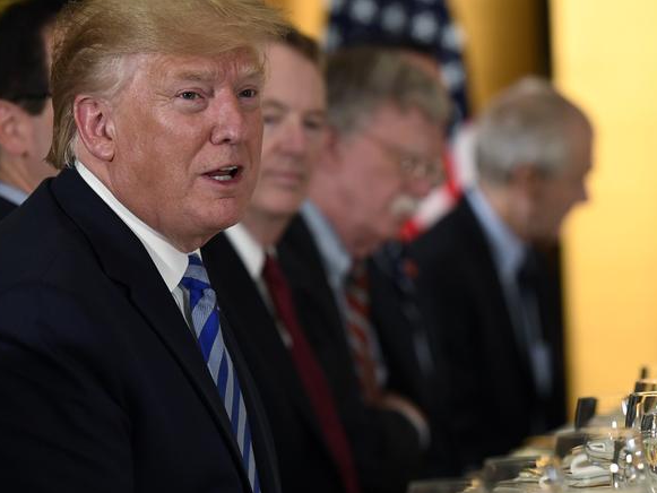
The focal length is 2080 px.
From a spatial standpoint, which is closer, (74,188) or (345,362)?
(74,188)

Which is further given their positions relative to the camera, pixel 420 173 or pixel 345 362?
pixel 420 173

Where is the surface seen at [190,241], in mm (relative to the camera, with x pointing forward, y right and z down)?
(3471, -230, -8)

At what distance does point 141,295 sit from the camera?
10.5 feet

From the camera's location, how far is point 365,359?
22.8ft

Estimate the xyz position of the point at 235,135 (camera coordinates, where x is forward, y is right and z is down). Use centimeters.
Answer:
(343, -15, -18)

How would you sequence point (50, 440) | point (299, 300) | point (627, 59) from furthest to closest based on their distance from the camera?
point (627, 59)
point (299, 300)
point (50, 440)

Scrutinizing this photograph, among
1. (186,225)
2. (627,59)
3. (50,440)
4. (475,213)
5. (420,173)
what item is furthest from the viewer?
(627,59)

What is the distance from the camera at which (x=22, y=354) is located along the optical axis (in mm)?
2869

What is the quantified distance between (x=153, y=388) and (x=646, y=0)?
9.36 m

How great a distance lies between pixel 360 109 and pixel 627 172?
5.31 m

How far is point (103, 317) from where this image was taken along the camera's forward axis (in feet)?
9.93

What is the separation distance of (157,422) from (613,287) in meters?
9.37

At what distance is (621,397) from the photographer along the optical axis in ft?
16.0

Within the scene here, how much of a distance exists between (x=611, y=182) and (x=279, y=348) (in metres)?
7.47

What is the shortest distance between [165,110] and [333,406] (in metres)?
2.13

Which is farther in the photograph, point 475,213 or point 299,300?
point 475,213

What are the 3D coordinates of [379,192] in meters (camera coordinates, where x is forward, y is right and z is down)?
(6.98, 0.17, -0.18)

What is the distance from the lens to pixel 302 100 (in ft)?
18.9

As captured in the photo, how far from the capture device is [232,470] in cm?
319

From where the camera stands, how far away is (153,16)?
329cm

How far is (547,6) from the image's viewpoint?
41.4 feet

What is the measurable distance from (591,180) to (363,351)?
18.2 ft
